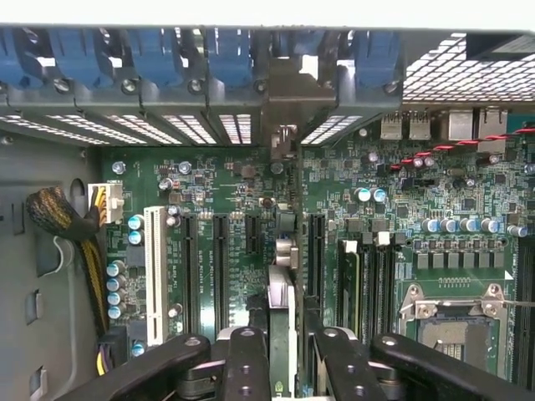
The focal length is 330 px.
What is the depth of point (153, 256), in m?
0.201
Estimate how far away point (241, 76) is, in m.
0.093
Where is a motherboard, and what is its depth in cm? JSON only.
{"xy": [402, 236], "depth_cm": 19.9}
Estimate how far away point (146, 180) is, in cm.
20.8
